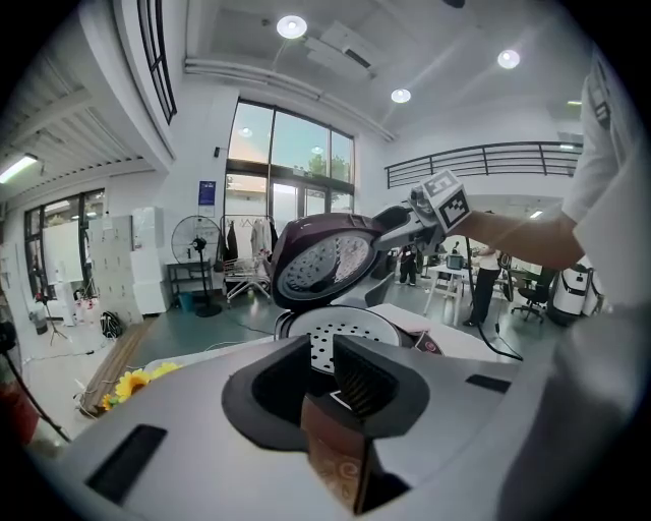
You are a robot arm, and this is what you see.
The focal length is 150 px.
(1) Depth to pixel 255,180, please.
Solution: 116.9 in
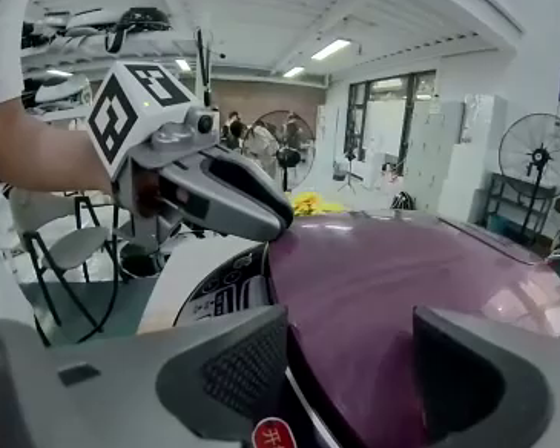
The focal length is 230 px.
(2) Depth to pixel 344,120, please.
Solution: 211.7 in
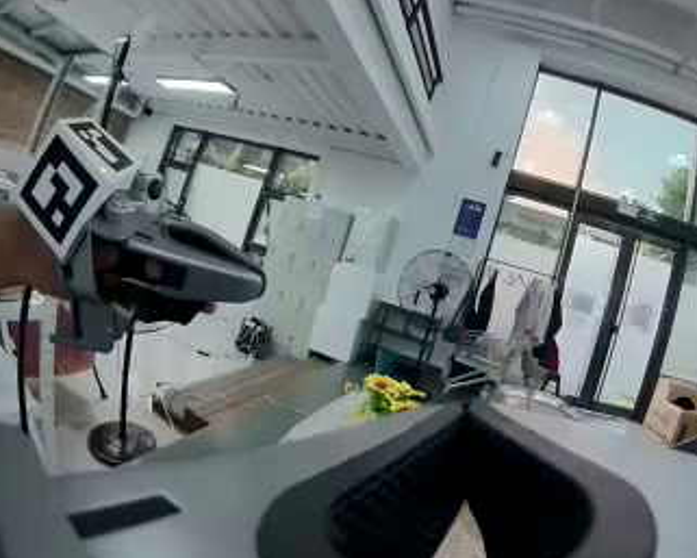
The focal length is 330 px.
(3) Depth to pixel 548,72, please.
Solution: 137.2 in
